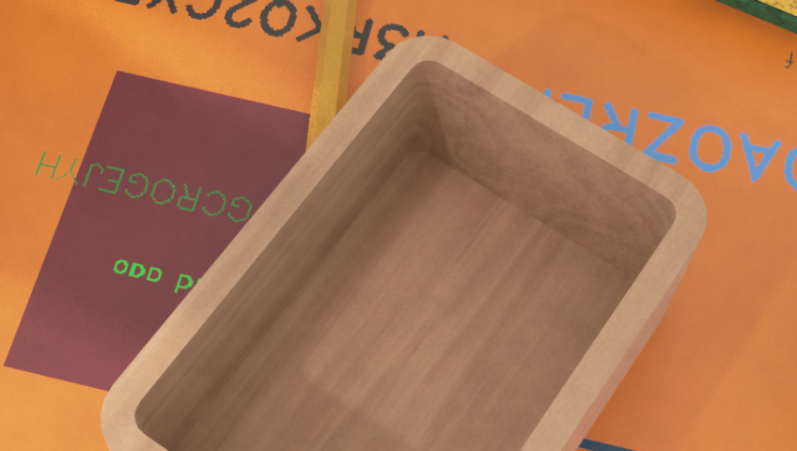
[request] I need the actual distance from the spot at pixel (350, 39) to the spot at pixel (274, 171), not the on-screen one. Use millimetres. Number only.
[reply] 41
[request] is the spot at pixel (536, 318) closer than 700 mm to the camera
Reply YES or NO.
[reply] YES
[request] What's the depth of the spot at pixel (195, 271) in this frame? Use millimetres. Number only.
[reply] 367
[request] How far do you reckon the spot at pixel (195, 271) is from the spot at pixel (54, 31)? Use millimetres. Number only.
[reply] 80
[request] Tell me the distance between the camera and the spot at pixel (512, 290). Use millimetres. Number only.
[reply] 365
